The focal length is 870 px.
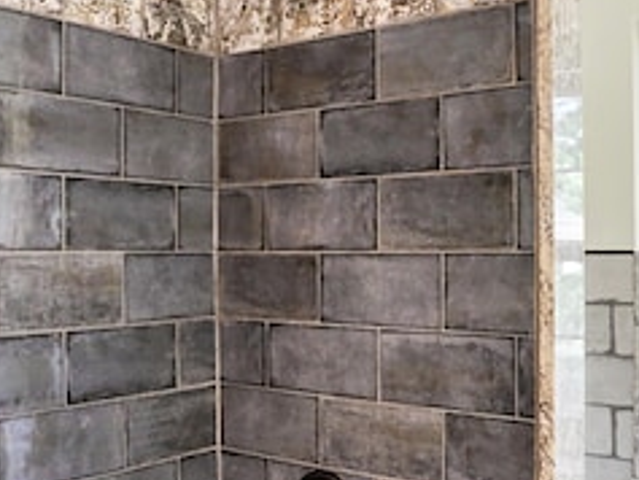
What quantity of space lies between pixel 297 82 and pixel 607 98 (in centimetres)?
135

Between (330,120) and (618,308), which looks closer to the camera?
(330,120)

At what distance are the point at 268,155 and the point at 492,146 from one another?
1.68 feet

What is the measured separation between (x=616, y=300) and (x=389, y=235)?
1.36 meters

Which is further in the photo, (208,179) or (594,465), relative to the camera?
(594,465)

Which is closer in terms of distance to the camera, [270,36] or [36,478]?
[36,478]

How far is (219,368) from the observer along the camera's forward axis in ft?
6.31

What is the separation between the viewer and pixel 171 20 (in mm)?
1839

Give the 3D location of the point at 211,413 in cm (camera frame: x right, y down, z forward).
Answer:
(-23, 38, 190)

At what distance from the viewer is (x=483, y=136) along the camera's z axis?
1538mm

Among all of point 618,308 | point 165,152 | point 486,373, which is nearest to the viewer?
point 486,373

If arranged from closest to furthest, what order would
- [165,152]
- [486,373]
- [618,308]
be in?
[486,373], [165,152], [618,308]

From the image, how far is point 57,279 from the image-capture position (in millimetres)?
1603

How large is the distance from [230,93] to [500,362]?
32.9 inches

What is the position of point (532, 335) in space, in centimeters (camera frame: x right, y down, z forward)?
(36, 17, 148)

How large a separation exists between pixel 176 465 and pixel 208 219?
1.73 ft

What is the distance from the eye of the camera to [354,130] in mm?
1707

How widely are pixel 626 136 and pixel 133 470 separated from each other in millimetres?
1831

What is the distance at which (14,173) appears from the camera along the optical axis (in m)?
1.54

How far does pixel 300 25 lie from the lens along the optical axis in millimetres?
1796

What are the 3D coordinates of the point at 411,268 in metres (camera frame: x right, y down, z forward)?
(0.17, 0.05, 1.62)

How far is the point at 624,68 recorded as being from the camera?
107 inches

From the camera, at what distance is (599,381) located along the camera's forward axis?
2.76m
